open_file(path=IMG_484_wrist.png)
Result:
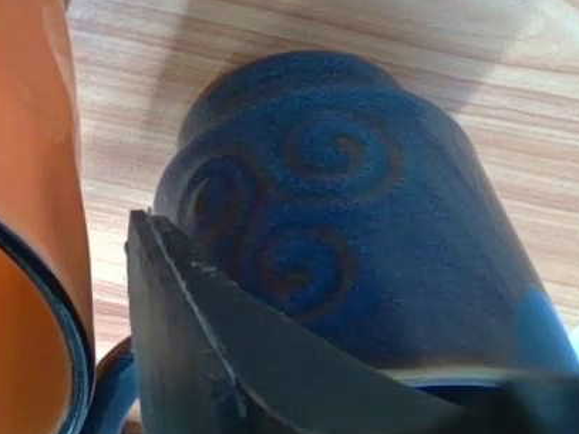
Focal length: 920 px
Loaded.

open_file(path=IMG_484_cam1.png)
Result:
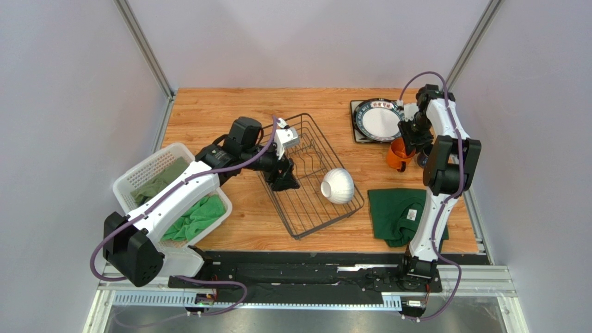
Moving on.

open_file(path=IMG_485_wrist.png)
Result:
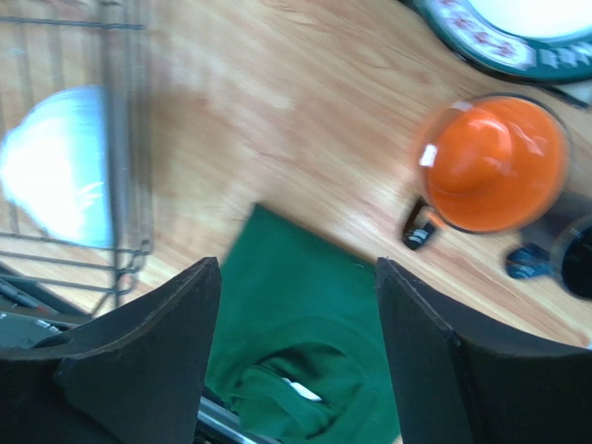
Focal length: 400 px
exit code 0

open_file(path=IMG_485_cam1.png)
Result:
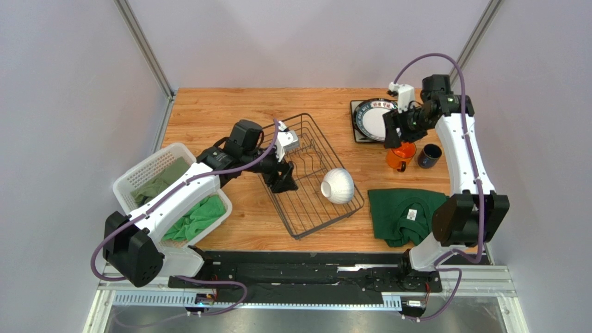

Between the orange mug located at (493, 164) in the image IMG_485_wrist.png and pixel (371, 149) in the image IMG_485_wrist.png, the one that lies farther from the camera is pixel (371, 149) in the image IMG_485_wrist.png.
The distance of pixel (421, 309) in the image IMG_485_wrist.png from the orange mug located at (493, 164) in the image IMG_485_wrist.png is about 0.238m.
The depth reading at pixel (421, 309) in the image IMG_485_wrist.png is 0.094m.
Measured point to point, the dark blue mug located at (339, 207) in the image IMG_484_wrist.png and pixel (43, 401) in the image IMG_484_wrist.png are 0.057m apart.
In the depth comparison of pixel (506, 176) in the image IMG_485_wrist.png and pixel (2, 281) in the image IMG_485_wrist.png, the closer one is pixel (506, 176) in the image IMG_485_wrist.png.
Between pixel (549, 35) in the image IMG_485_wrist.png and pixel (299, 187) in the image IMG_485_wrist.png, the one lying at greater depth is pixel (299, 187) in the image IMG_485_wrist.png.
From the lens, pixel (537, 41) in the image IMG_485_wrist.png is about 0.266m away.
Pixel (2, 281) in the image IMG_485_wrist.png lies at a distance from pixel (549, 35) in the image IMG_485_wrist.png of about 0.560m.
